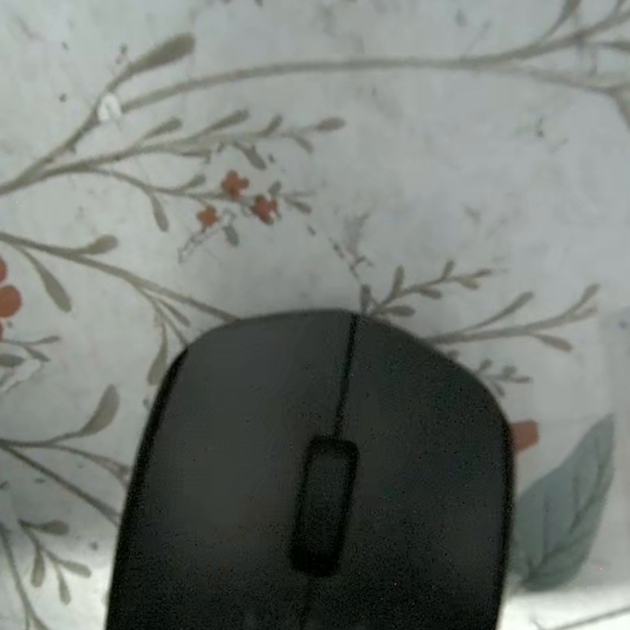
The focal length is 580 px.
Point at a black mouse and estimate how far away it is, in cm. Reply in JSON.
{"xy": [307, 581], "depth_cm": 7.9}
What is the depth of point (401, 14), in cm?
8.3
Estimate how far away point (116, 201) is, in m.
0.09
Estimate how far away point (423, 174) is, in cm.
8.8
